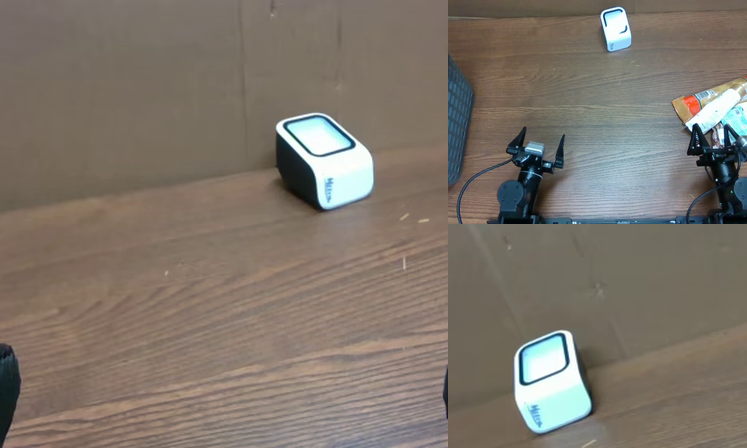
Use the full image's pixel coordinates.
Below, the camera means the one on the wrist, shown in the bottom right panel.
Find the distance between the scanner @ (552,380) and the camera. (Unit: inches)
21.1

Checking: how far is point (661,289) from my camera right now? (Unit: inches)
24.0

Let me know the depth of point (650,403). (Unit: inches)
20.0

